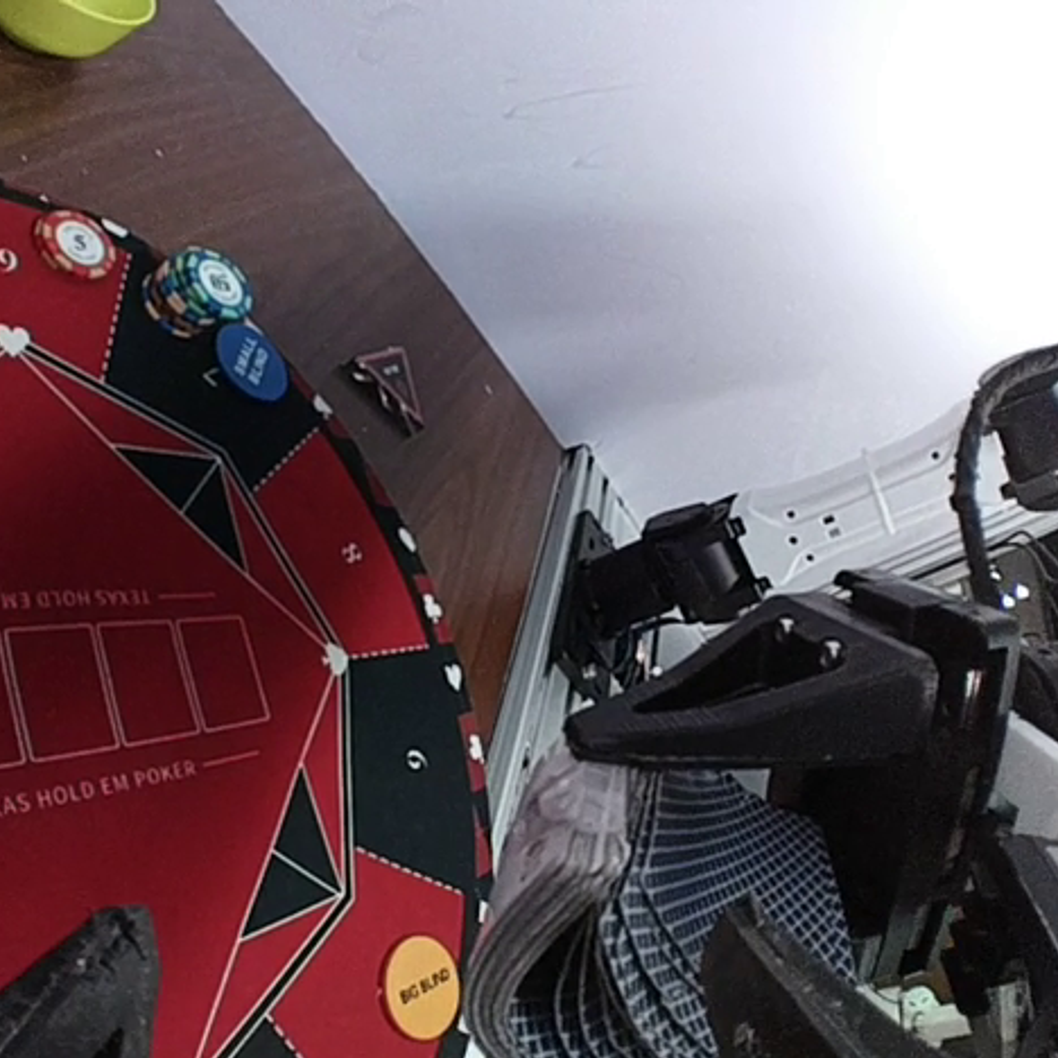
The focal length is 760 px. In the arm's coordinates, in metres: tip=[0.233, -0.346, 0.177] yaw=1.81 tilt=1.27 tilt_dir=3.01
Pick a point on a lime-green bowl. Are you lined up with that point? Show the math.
Lime-green bowl: at (64, 28)
Going straight down, the gripper lands at: (10, 972)
Error right in the picture: about -0.164 m (measured parallel to the ground, though from here the point appears right of the landing spot)
Error up in the picture: about 0.400 m
Picture right, in the arm's axes = (cos(yaw), sin(yaw)) = (cos(1.81), sin(1.81)) = (-0.237, 0.972)
Picture up, in the arm's axes = (-sin(yaw), cos(yaw)) = (-0.972, -0.237)
Move = error right * picture right + error up * picture up = -0.164 * (-0.237, 0.972) + 0.400 * (-0.972, -0.237) = (-0.350, -0.254) m
Target = tip + move = (0.233, -0.346) + (-0.350, -0.254) = (-0.117, -0.600) m
Distance to move = sqrt((-0.350)^2 + (-0.254)^2) = 0.432 m
Lined up (within 0.02 m)? 0.432 >= 0.02, so no
